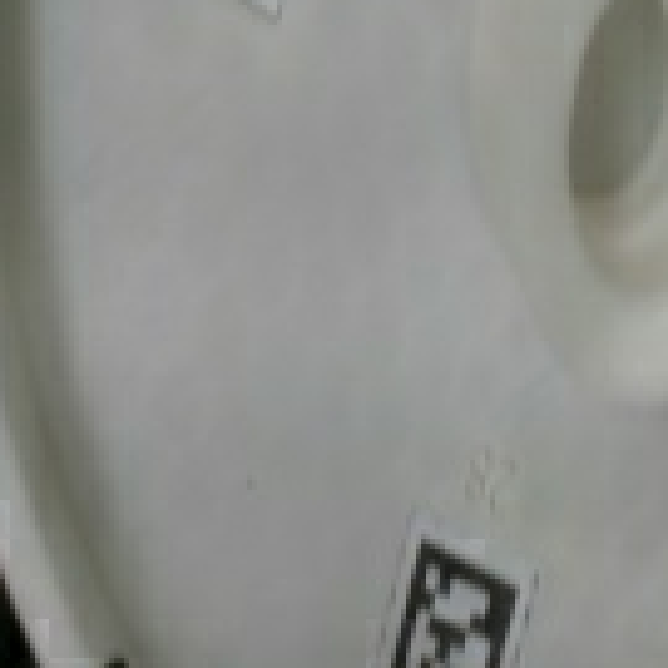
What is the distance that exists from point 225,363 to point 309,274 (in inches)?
0.64

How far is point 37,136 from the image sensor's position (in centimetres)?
12.4

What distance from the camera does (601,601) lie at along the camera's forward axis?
14.1cm

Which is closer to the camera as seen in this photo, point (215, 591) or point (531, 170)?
point (531, 170)

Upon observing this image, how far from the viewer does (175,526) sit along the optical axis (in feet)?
0.445

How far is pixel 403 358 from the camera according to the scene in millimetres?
132

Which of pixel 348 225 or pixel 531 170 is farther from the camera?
pixel 348 225

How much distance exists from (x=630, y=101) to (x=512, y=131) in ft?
0.099

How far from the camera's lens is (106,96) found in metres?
0.124

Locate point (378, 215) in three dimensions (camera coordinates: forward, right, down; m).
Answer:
(0.127, 0.007, -0.011)

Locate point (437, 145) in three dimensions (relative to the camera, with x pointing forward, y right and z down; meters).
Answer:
(0.125, 0.017, -0.017)

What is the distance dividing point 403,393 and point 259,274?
0.027 metres

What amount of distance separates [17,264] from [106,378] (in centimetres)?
1.6

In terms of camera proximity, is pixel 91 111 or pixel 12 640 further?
pixel 12 640

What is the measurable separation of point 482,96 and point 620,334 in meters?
0.028

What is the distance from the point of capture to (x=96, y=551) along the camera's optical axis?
0.134m

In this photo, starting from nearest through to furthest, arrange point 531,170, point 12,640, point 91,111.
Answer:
point 531,170 → point 91,111 → point 12,640

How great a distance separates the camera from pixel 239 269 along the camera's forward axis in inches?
5.06

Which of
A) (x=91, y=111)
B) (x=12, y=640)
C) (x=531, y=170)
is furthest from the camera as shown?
(x=12, y=640)

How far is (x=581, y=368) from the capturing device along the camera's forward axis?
0.350 ft

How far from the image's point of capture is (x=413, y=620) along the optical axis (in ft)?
0.461

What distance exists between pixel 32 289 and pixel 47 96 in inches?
0.67

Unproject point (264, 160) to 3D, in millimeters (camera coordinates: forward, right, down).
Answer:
(126, -11, -15)
